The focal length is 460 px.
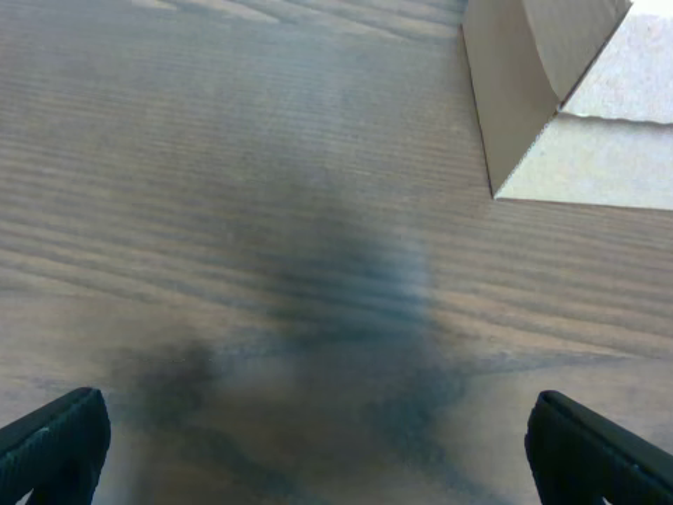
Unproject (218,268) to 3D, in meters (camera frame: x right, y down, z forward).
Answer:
(-0.050, 0.007, 0.191)

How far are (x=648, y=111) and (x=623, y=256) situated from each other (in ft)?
0.253

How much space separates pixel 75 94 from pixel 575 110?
22.8 centimetres

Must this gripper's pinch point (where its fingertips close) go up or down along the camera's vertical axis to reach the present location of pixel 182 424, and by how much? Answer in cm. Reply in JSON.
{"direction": "down", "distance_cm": 2.8}

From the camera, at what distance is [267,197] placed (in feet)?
0.689

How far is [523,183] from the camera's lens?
0.700ft

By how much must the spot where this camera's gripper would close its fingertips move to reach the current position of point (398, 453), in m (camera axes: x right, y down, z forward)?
(0.028, 0.040, 0.072)

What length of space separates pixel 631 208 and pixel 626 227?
14mm

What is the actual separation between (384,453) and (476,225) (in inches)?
4.36

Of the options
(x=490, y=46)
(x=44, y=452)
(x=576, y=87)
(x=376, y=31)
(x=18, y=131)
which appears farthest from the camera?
(x=376, y=31)

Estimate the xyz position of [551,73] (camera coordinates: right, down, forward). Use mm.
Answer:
(79, -66, 171)

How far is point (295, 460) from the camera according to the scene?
0.162 m

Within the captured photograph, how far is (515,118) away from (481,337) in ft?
0.317

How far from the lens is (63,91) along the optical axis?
0.224m

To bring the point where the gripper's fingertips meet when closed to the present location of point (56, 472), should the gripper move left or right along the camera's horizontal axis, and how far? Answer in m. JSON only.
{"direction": "left", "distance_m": 0.044}

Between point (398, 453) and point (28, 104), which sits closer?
point (398, 453)

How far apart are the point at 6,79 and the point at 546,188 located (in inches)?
10.79

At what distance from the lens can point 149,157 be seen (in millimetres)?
212

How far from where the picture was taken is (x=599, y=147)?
7.48 inches

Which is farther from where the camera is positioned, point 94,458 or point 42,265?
point 42,265

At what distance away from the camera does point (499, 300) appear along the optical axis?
0.201 meters

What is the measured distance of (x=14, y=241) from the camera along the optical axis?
0.607 feet

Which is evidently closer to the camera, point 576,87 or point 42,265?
point 576,87

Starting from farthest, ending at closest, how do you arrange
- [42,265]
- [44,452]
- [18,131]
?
[18,131] → [42,265] → [44,452]

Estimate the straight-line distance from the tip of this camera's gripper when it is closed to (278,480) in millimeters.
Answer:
79

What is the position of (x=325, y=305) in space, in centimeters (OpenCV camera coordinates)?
(-0.5, 2.2, 19.0)

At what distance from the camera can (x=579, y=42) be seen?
15.6 cm
